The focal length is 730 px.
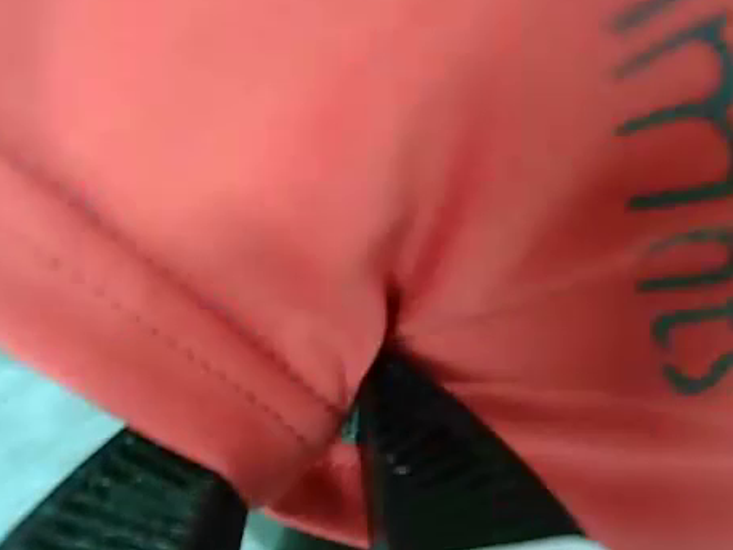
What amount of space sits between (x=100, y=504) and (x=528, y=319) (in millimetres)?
68

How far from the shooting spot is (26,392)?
126 mm

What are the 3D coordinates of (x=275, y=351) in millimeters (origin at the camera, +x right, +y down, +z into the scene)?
(-14, 12, 111)

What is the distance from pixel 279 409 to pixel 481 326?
3.5 centimetres

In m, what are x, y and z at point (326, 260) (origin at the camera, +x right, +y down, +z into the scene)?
(-0.006, -0.002, 0.110)

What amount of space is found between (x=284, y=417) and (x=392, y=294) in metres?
0.025

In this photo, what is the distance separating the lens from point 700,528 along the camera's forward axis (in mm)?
133

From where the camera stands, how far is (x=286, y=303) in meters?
0.111

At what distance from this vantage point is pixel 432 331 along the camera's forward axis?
0.120m

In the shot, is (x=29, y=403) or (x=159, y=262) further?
(x=29, y=403)

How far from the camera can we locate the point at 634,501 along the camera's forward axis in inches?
5.18

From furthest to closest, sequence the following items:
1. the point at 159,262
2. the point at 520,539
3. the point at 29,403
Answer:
the point at 29,403, the point at 159,262, the point at 520,539

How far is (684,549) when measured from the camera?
0.133 m

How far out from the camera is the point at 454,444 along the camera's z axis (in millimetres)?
100

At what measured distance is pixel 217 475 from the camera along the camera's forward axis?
98 millimetres

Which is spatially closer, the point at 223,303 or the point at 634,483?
the point at 223,303

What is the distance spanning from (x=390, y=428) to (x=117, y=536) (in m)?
0.038
